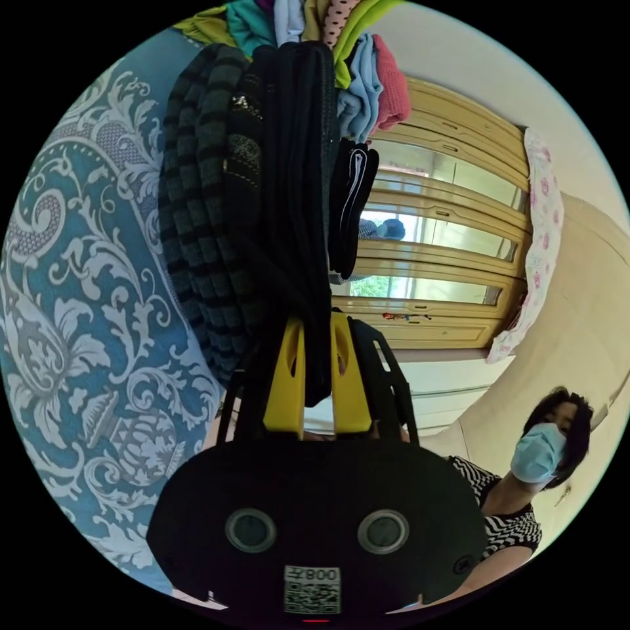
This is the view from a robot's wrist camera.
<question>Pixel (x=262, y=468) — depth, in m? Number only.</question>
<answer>0.044</answer>
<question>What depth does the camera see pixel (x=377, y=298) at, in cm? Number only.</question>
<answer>138.4</answer>
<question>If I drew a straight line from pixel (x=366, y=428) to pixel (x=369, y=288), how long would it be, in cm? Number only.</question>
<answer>136.6</answer>
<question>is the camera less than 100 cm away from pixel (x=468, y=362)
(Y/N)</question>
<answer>N</answer>
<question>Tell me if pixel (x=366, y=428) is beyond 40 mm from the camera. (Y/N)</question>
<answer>Y</answer>
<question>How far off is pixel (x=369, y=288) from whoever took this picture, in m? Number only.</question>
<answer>1.347</answer>
